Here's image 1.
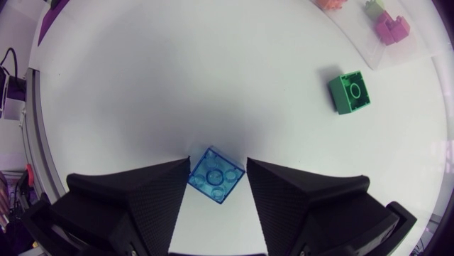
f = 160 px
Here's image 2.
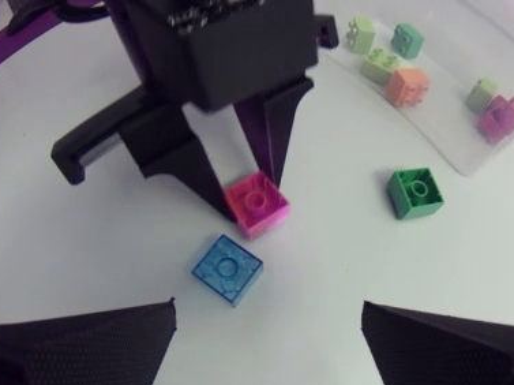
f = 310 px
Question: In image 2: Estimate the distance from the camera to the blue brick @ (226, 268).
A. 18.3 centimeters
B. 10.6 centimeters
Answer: A

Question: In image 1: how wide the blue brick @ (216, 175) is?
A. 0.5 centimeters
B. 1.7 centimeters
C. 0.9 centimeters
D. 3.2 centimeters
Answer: D

